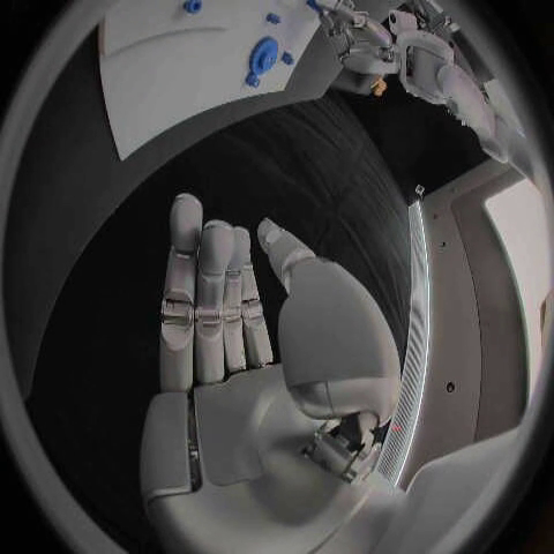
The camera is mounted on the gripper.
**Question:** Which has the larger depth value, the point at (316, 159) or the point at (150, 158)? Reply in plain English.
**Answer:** My answer is the point at (316, 159).

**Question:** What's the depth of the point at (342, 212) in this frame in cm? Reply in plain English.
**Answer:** I'd say 102.6 centimetres.

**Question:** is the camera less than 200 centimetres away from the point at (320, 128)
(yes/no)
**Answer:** yes

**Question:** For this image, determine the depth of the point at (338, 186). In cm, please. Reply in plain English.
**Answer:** About 108.0 centimetres from the camera.

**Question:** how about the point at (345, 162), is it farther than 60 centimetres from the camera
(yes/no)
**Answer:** yes

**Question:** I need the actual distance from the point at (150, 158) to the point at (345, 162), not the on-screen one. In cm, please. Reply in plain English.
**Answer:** It's about 155.9 centimetres.

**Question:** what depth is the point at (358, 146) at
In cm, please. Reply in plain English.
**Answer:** Somewhere near 148.4 centimetres.

